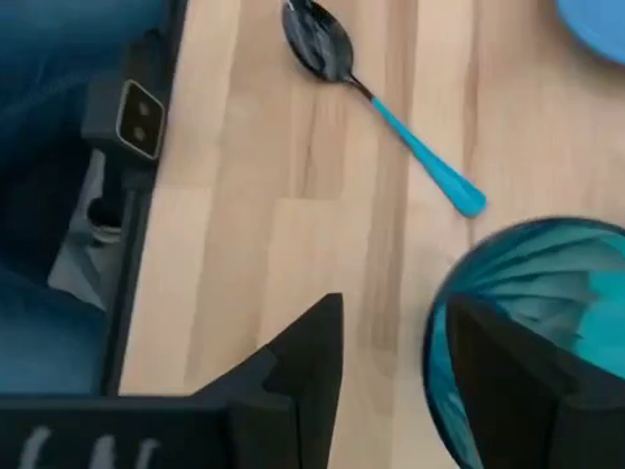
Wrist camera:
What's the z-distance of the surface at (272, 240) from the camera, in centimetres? 29.1 centimetres.
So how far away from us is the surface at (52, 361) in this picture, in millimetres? 447 millimetres.
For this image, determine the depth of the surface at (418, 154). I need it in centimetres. 28.4 centimetres.
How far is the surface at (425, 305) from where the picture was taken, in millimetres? 268 millimetres.
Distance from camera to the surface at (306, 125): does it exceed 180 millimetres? Yes.
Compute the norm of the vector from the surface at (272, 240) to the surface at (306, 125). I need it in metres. 0.085 metres.
